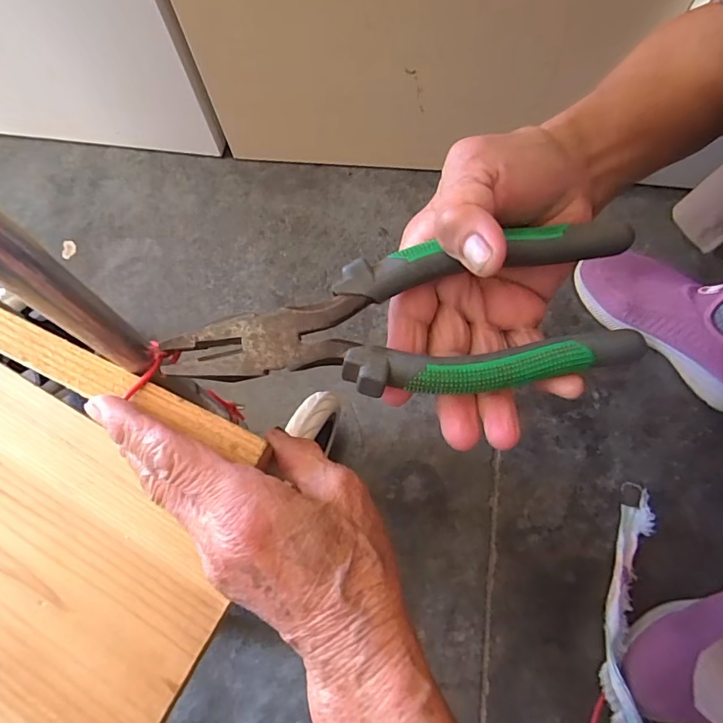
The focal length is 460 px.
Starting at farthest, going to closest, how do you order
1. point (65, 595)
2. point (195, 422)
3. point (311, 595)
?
point (65, 595), point (195, 422), point (311, 595)

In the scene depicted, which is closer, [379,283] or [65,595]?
[379,283]

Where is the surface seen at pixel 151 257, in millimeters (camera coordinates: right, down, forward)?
(-275, -136, 606)

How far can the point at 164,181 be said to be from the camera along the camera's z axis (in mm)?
640

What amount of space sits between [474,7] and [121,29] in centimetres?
37.2

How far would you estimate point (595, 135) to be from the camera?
230mm

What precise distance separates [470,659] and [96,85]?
0.777m

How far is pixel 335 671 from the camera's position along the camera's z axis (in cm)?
17.2

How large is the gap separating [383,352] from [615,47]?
0.441 m

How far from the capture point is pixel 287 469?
0.680 feet

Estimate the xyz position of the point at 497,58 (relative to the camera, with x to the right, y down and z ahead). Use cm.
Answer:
(13.6, -30.2, 46.1)

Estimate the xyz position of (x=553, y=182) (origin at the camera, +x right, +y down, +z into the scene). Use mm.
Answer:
(83, -78, 201)

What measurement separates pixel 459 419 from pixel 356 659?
0.332 feet

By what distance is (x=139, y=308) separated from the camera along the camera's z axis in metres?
0.579

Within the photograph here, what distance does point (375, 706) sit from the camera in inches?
6.39

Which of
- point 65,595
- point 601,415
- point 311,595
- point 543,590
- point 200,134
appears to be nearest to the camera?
point 311,595

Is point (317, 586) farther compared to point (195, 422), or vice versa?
point (195, 422)

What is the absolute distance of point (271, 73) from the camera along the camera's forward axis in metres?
0.513

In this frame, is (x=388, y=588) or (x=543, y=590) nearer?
(x=388, y=588)

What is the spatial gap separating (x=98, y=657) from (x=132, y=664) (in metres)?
0.022

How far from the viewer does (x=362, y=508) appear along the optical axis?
0.632 ft

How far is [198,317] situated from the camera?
0.574 m

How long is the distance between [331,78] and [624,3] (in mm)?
285
